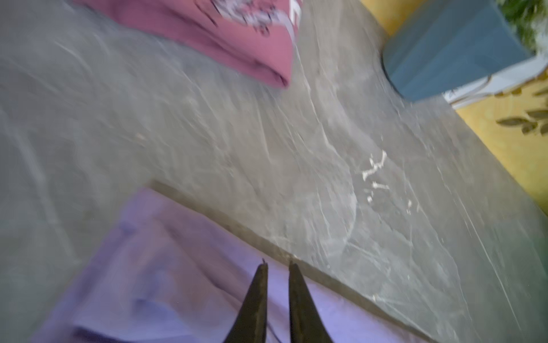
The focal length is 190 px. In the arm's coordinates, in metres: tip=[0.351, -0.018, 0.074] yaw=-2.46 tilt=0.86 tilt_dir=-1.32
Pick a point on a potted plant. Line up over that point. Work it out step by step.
Potted plant: at (459, 39)
Spot straight below the gripper: (241, 257)
Error right in the picture ≈ 0.216 m
Error up in the picture ≈ 0.209 m
Picture right, in the arm's axes = (cos(yaw), sin(yaw)) = (cos(-2.46), sin(-2.46)) = (-0.777, -0.630)
Picture up, in the arm's axes = (-sin(yaw), cos(yaw)) = (0.630, -0.777)
Move = error right × picture right + error up × picture up = 0.216 × (-0.777, -0.630) + 0.209 × (0.630, -0.777) = (-0.036, -0.298) m
Goal = tip + move = (0.351, -0.018) + (-0.036, -0.298) = (0.315, -0.316) m
Length of the move = √((-0.036)² + (-0.298)²) = 0.300 m
Already lined up (within 0.02 m)? 0.300 ≥ 0.02, so no
